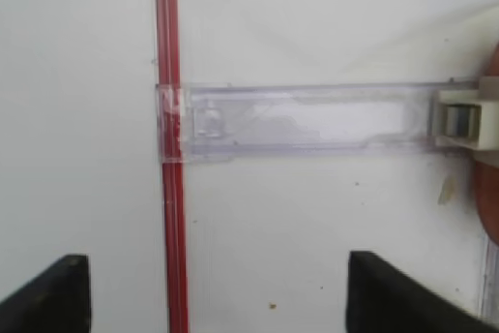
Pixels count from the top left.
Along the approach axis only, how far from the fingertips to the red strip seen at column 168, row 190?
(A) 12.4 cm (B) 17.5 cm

A

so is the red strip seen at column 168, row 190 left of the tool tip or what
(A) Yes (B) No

A

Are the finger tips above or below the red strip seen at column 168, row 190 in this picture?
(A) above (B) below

B

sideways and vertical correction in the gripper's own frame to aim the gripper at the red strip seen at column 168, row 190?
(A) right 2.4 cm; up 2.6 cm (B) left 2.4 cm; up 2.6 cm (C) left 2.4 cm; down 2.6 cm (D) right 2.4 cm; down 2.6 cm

C

